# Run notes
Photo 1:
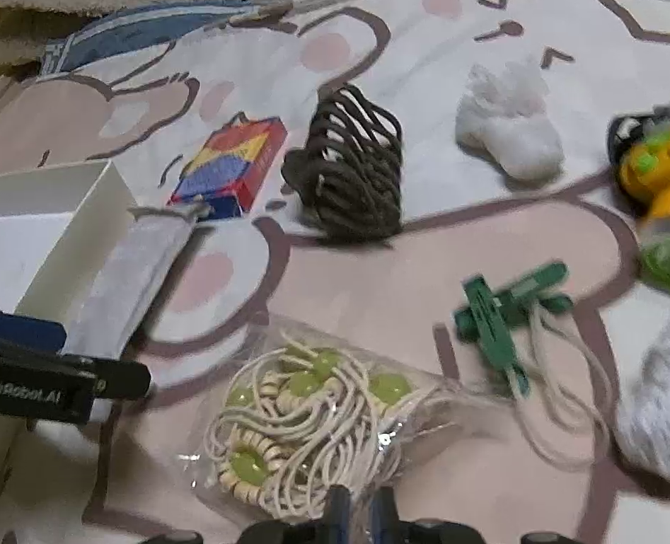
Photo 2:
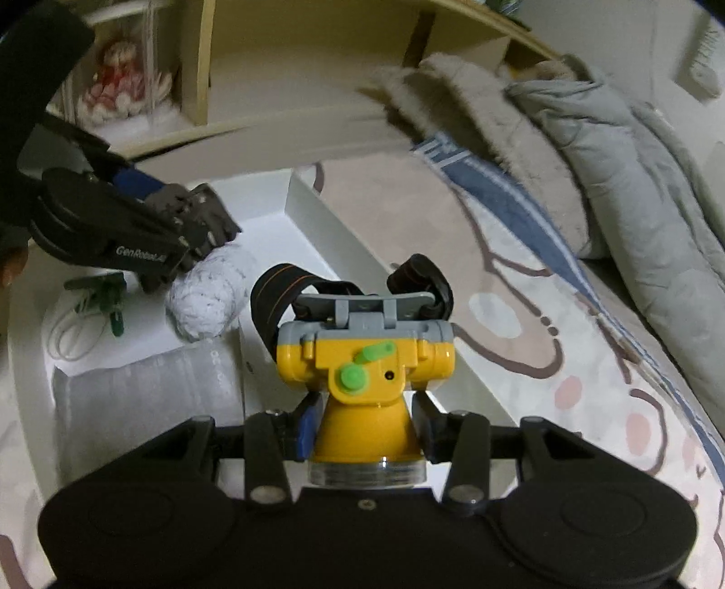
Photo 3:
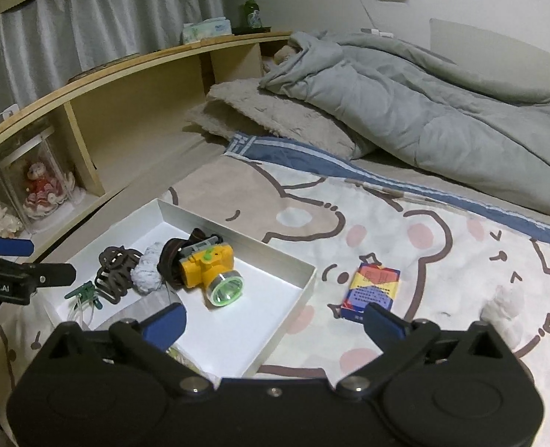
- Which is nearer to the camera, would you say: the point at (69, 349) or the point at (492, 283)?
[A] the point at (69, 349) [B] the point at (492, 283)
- A
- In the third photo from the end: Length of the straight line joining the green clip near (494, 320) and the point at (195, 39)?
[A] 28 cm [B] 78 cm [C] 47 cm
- C
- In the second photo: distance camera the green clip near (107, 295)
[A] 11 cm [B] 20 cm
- B
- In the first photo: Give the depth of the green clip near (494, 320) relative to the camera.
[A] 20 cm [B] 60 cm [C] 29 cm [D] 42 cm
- A
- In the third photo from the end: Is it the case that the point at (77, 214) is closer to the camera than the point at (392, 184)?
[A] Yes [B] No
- B
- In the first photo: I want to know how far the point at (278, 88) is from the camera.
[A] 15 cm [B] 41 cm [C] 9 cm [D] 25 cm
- B
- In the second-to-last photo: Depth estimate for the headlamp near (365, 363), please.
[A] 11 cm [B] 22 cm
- A
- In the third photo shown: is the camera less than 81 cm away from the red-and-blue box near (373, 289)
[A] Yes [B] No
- A
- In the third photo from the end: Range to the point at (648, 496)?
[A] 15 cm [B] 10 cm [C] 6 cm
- A
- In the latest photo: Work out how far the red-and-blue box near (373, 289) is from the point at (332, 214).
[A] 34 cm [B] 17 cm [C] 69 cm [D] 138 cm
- B
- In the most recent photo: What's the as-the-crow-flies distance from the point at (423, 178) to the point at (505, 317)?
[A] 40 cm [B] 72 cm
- A
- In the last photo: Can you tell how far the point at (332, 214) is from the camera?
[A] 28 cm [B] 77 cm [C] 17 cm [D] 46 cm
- D
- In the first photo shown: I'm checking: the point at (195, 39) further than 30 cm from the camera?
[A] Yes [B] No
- A
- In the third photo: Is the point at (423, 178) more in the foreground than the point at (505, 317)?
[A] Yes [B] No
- B
